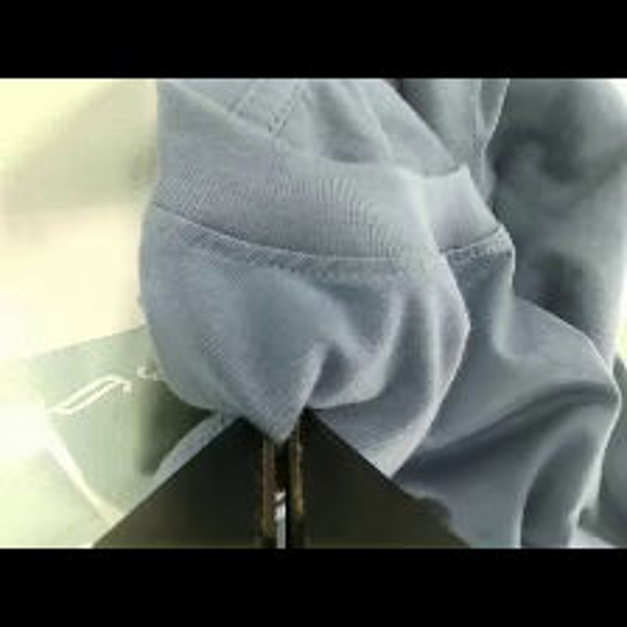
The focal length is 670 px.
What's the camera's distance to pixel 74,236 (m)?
0.181 m

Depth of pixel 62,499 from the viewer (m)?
0.213 m

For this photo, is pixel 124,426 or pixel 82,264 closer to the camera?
pixel 82,264

